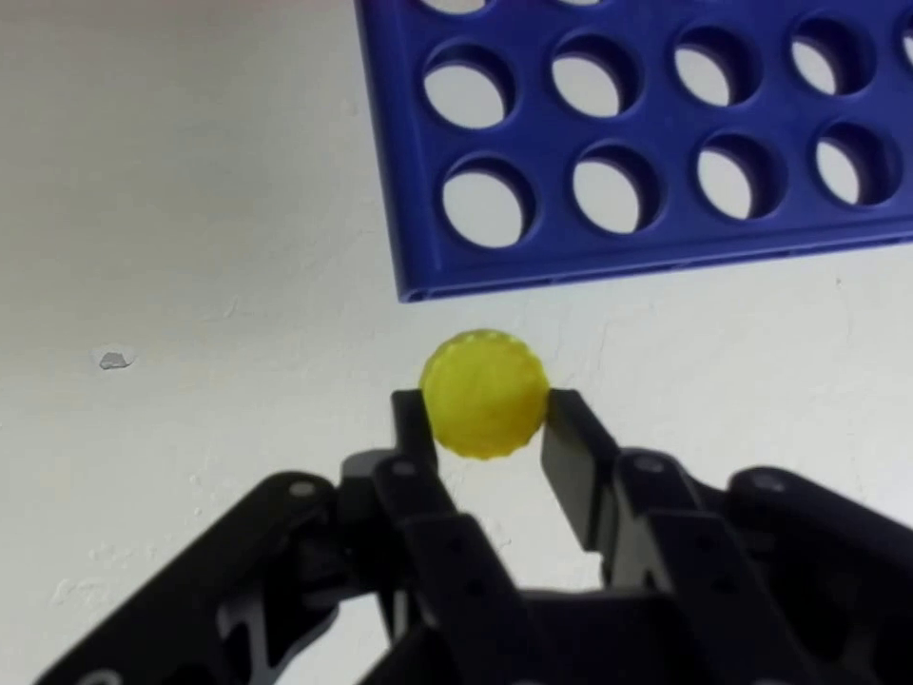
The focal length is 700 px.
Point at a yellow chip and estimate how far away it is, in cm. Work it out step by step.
Position in the image: (484, 383)
Edges: (468, 332), (504, 455)
Size in pixels = sqrt((504 - 468)**2 + (455 - 332)**2) = 128 px
Actual size ~ 3.2 cm
Distance from the camera = focal length * actual size / size in pixels = 700 * 3.2 / 128 = 17.5 cm
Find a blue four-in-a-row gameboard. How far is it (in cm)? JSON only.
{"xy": [898, 103], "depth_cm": 19.6}
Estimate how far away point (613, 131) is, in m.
0.18
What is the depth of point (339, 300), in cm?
38.4
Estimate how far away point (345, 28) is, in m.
0.41
